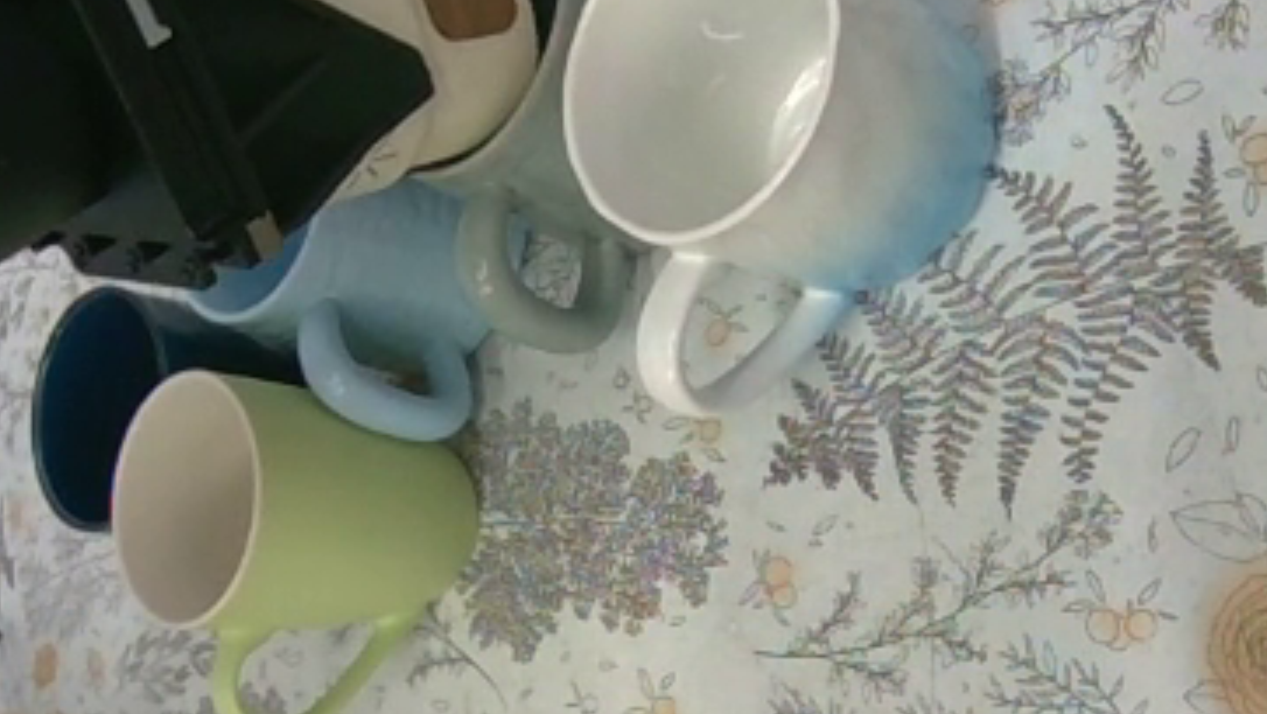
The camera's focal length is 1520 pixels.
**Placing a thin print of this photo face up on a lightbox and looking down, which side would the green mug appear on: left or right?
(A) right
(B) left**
B

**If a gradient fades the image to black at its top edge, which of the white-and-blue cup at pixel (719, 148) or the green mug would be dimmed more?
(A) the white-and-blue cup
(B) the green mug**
A

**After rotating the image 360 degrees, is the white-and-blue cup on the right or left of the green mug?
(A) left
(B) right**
B

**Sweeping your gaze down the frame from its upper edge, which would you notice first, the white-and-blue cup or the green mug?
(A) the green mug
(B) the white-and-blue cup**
B

